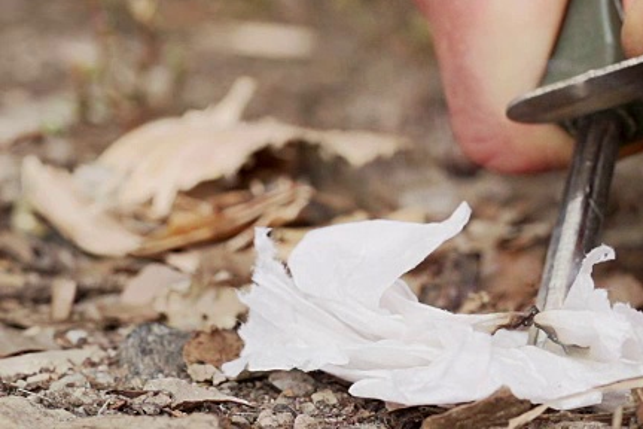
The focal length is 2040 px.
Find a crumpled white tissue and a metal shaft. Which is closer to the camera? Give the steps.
Crumpled white tissue: pixel (465, 352), depth ≈ 37.8 cm
Metal shaft: pixel (581, 207), depth ≈ 41.8 cm
Depths: 37.8 < 41.8
Closer: crumpled white tissue
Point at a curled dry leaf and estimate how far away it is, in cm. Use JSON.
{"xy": [180, 167], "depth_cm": 50.1}
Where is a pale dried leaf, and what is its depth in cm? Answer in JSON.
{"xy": [209, 154], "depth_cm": 50.3}
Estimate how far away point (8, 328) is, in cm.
42.6
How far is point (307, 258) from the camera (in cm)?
39.4
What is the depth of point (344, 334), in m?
0.39
